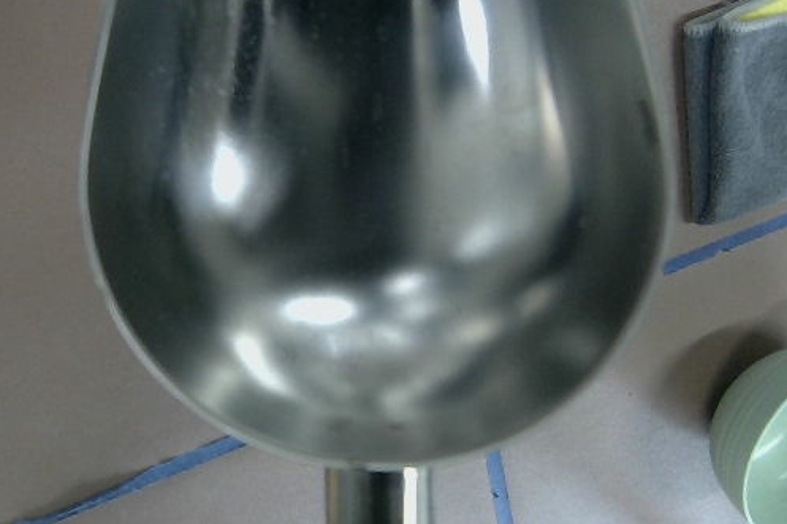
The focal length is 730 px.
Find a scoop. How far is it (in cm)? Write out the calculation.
Location: (374, 178)
Edges: (91, 234), (659, 234)
Size in the image = 659 - 91 = 568 px
Actual size ≈ 8.6 cm
Depth = focal length * actual size / size in the image = 730 * 8.6 / 568 = 11.1 cm
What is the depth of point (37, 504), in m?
0.364
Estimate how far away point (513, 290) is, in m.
0.108
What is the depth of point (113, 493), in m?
0.374
